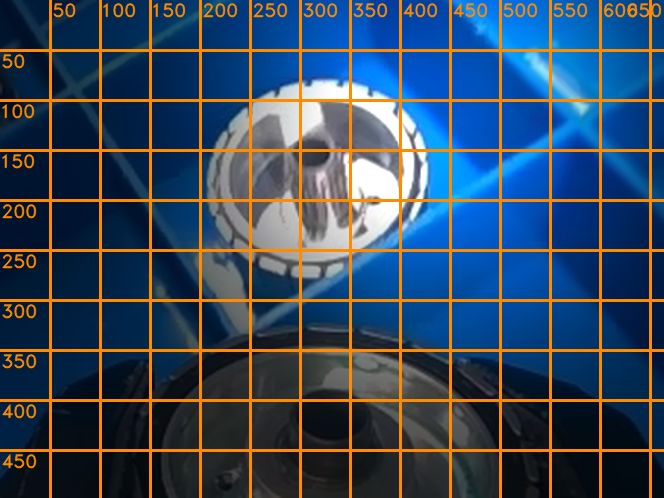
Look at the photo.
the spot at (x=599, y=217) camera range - 6 in
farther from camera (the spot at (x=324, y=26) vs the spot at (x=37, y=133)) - The spot at (x=324, y=26)
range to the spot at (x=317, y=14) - 6 in
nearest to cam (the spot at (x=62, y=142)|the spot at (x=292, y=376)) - The spot at (x=292, y=376)
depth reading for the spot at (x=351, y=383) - 3 in
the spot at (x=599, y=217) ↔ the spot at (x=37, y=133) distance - 3 in
